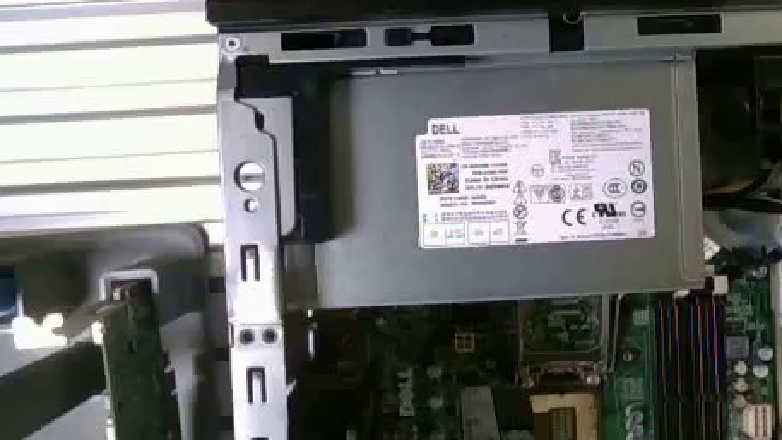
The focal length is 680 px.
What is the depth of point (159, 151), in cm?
37.8
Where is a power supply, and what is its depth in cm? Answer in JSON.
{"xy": [490, 199], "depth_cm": 22.3}
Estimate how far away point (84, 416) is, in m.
0.373
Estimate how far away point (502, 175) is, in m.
0.223
